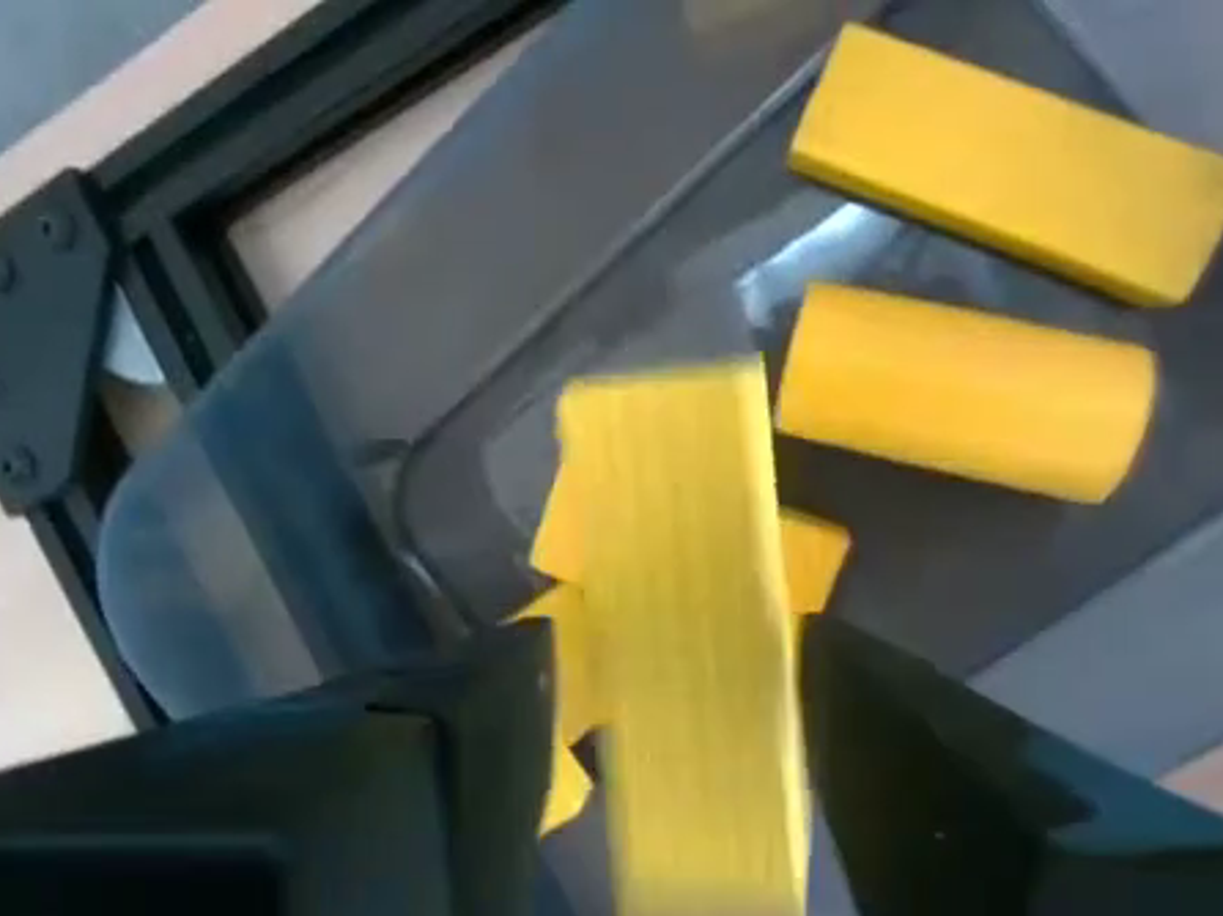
Query: What is the longest measurement of the yellow block at column 933, row 138 (centimeters)?
Result: ~7.6 cm
